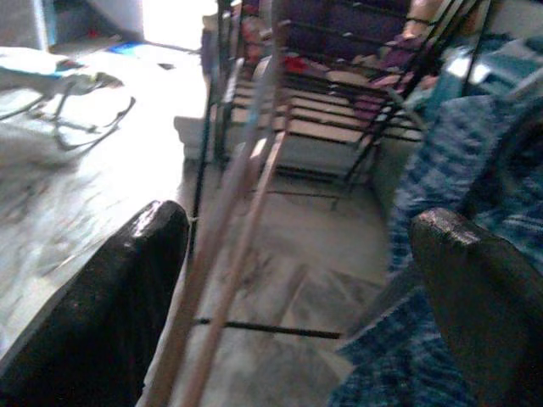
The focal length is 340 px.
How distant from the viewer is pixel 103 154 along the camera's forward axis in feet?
4.227

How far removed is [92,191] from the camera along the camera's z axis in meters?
1.111

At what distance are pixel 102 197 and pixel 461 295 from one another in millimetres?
1173

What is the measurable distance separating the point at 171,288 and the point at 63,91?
134.1 cm

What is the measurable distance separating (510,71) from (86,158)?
1360 millimetres

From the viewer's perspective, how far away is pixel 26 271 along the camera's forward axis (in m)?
0.836

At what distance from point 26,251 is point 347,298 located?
85.1 cm

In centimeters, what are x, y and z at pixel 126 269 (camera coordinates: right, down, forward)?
(-2.7, 1.3, 6.6)

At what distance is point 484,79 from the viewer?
904mm

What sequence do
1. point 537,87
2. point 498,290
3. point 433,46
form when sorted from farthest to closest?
1. point 433,46
2. point 537,87
3. point 498,290

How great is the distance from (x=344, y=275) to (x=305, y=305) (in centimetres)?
17.0

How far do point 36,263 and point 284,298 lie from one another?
24.85 inches

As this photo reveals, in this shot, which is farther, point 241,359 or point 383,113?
point 383,113

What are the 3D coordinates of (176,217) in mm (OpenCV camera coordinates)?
(-25, 5, 92)

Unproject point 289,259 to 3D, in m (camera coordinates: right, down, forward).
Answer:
(0.057, 0.177, 1.019)

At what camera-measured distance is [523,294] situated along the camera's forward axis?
0.060 m

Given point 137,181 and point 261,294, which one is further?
point 137,181

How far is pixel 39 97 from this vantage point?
1572 millimetres

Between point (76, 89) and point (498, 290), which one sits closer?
point (498, 290)

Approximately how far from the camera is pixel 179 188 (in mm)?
1204

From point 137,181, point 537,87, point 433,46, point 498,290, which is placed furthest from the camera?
point 137,181

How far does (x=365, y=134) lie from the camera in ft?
3.826

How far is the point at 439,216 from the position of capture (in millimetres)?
90
